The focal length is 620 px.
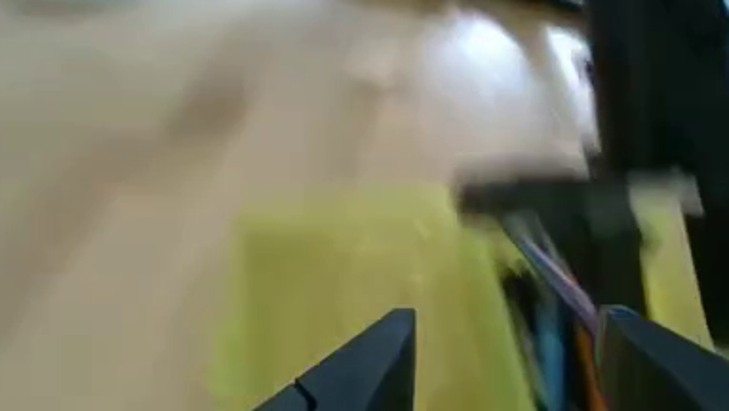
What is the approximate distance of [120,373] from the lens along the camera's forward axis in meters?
0.33

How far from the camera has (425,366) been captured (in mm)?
348

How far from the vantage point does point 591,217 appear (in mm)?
231

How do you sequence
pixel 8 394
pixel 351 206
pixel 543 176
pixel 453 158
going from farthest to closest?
pixel 453 158
pixel 351 206
pixel 8 394
pixel 543 176

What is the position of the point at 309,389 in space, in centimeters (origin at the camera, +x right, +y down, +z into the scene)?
(-0.6, 2.2, 7.4)

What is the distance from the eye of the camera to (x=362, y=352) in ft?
0.28

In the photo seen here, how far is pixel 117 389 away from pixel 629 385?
297 millimetres

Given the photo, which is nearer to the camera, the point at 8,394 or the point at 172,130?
the point at 8,394

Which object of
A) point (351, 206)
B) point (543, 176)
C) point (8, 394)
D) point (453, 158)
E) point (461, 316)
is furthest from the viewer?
point (453, 158)

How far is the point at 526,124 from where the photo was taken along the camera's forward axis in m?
0.51

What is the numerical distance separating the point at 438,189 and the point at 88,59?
286 millimetres

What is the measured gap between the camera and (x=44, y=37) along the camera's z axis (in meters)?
0.51

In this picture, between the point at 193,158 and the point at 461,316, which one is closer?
the point at 461,316

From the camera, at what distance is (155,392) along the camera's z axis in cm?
32.4

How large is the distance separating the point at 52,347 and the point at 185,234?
9.6 centimetres

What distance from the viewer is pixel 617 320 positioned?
3.68 inches

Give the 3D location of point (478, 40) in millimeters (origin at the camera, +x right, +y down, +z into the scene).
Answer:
(111, -158, 588)

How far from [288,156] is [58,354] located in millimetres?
193

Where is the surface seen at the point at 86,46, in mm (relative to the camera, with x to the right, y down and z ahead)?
(-214, -123, 509)

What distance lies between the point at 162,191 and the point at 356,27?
0.25 metres

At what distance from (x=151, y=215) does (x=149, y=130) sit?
0.08 meters

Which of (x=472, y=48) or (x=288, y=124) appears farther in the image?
(x=472, y=48)

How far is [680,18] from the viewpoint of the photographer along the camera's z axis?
226mm
